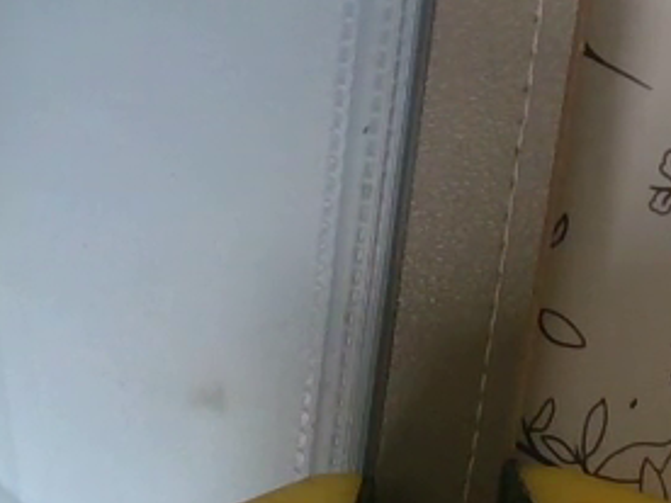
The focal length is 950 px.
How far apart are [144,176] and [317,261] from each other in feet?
0.071

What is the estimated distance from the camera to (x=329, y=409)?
0.095m

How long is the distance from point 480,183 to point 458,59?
12 millimetres

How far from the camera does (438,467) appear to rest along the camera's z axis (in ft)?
0.303

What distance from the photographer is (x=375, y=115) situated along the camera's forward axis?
0.088 meters

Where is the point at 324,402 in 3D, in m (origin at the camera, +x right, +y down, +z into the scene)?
(-0.001, 0.014, 0.095)

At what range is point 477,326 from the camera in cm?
8.8

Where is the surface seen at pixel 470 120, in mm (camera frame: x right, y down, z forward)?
(12, -12, 86)

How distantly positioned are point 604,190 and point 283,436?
4.0cm

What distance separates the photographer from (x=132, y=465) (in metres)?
0.106

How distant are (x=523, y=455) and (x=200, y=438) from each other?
3.3 cm

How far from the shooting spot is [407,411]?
92 millimetres

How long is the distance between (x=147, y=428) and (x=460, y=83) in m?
0.050

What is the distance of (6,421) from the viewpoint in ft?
0.372

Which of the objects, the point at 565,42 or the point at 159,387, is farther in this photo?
the point at 159,387

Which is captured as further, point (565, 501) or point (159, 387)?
point (159, 387)

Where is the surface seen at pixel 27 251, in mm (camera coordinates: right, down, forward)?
(-34, 0, 109)

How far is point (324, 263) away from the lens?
0.305 feet

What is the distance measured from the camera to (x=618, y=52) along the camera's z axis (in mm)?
87
